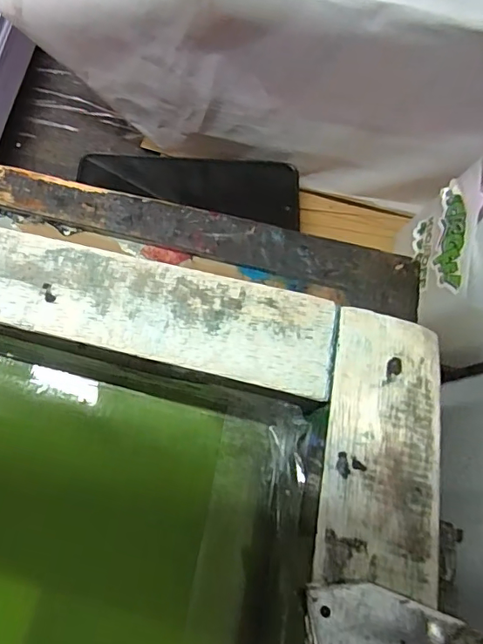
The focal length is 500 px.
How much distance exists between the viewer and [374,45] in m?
0.281

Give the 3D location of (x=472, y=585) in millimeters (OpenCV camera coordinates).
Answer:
(122, 147, 337)

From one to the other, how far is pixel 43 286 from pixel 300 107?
0.809 feet

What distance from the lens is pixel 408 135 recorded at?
34.3 cm

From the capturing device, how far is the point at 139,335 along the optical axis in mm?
142

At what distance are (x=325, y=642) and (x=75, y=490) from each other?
0.083m

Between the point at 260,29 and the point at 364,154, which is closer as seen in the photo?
the point at 260,29

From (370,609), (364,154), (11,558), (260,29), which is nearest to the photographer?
(370,609)

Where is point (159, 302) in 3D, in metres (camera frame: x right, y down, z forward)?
(-0.026, -0.006, 0.146)

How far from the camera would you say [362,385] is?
0.149m

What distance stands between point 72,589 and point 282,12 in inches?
10.84

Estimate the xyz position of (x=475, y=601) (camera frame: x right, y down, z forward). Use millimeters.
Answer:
(122, 155, 335)

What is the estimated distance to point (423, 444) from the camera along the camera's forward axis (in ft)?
0.485

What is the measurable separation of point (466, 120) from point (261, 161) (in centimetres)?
12.8

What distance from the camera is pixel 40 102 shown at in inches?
15.23

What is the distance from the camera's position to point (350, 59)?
11.47 inches

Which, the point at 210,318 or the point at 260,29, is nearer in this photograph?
the point at 210,318

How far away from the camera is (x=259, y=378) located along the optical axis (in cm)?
14.4

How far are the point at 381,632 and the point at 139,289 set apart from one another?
0.100 meters

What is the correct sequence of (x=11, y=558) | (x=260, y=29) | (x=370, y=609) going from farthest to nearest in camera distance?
1. (x=260, y=29)
2. (x=11, y=558)
3. (x=370, y=609)

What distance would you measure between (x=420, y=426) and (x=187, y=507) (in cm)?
7.5

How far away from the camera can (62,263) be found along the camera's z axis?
0.472 feet
